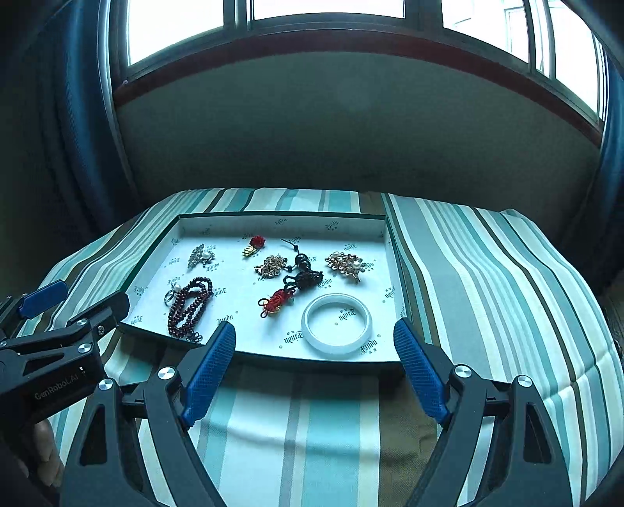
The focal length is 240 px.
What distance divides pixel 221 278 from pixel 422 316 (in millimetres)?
241

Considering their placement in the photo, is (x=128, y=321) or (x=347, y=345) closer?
(x=347, y=345)

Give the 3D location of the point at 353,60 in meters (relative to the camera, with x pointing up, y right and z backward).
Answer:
(0.521, 0.103, -0.447)

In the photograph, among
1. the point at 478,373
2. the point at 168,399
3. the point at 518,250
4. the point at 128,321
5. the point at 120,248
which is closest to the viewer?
the point at 168,399

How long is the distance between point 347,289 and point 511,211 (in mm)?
522

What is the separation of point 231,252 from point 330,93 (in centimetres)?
50.4

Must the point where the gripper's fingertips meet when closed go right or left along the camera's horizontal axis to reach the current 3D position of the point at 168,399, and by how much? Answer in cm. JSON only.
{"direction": "left", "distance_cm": 4.9}

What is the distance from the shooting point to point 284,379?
0.192 m

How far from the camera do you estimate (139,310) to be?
244 mm

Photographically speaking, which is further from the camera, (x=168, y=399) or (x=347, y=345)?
(x=347, y=345)

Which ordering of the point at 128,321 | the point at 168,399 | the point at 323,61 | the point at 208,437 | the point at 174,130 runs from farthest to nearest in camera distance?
the point at 174,130 → the point at 323,61 → the point at 128,321 → the point at 208,437 → the point at 168,399

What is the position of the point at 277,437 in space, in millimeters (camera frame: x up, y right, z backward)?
(-141, -30, -152)

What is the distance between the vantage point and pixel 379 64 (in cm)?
44.4

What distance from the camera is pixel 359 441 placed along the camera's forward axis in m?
0.147

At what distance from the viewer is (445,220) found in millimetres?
401

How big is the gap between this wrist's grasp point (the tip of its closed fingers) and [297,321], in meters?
0.113

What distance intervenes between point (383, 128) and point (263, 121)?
34.2cm

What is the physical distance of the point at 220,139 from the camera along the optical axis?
629mm

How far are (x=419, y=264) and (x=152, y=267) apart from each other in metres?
0.374

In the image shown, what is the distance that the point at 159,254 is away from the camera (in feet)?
0.991

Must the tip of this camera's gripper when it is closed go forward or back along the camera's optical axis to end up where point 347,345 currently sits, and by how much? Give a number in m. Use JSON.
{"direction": "forward", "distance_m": 0.076}

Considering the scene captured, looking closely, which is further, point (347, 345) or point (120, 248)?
point (120, 248)

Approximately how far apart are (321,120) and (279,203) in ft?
1.101

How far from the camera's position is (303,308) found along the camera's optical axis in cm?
24.9

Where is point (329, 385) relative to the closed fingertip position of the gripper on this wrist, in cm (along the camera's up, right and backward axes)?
(-7.1, 1.2, -5.8)

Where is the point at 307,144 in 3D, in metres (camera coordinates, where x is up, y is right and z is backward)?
(0.337, -0.018, -0.630)

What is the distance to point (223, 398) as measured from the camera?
6.92 inches
